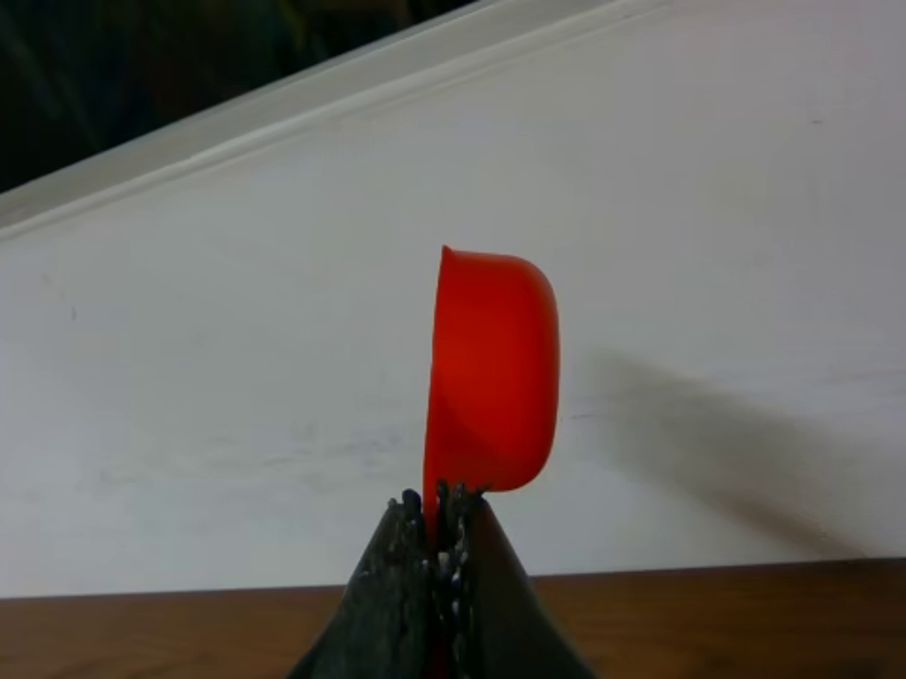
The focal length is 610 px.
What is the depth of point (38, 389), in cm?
48.4
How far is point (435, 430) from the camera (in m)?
0.105
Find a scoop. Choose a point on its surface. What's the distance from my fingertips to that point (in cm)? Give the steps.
Where the fingertips would meet: at (425, 561), depth ≈ 9.5 cm
Scoop: at (493, 393), depth ≈ 10.5 cm
Forward = object depth - fingertip depth = 10.5 - 9.5 = 1.0 cm
Right of the fingertips ≈ 1.2 cm
Down from the fingertips ≈ -2.5 cm
Total distance = √(forward² + right² + down²) = √(1.0² + 1.2² + (-2.5)²) = 2.9 cm
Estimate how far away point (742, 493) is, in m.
0.381
